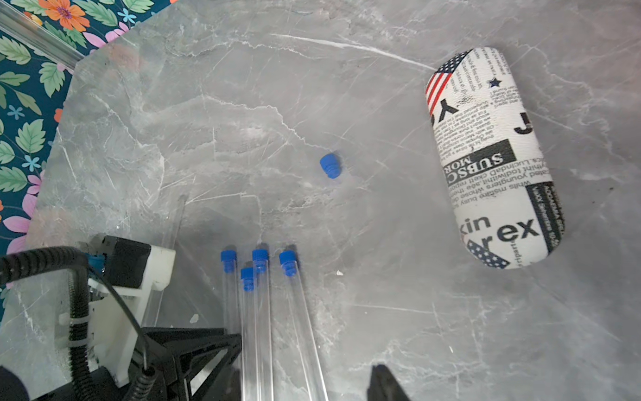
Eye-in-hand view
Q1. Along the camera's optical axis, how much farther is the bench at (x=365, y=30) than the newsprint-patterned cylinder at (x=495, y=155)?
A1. 130 mm

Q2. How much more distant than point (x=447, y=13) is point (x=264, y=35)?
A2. 108 mm

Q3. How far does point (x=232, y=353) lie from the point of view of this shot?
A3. 276 mm

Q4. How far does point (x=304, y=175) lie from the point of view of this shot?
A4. 325 mm

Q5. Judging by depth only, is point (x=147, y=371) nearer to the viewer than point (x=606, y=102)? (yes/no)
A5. yes

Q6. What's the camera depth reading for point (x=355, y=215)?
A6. 289 mm

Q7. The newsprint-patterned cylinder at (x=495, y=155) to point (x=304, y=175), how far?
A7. 170 mm

